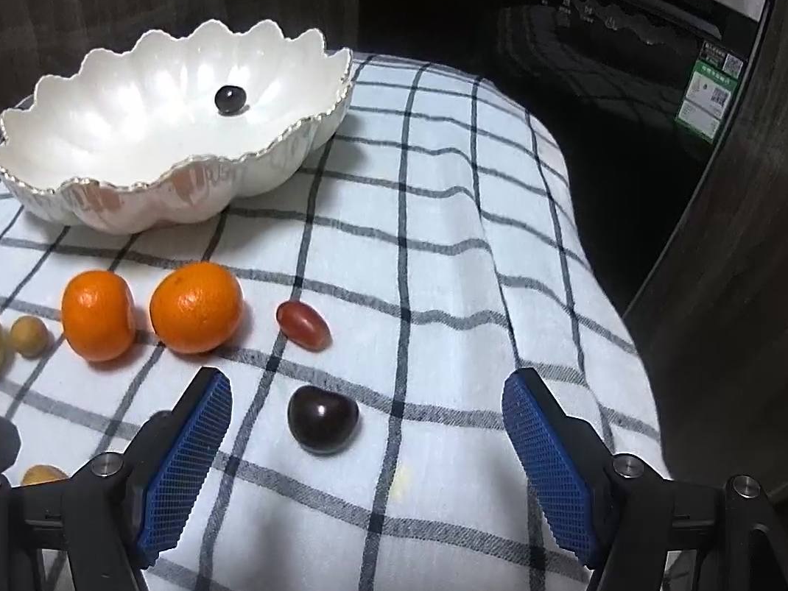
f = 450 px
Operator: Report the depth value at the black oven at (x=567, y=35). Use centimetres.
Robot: Approx. 41.4 centimetres.
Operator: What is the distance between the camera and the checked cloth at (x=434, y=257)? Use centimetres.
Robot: Approx. 26.0 centimetres.
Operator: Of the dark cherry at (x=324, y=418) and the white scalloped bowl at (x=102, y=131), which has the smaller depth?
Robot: The dark cherry.
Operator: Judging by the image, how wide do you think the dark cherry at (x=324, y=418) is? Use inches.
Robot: Approx. 1.2 inches.
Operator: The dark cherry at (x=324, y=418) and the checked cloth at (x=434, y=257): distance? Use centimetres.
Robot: Approx. 12.4 centimetres.
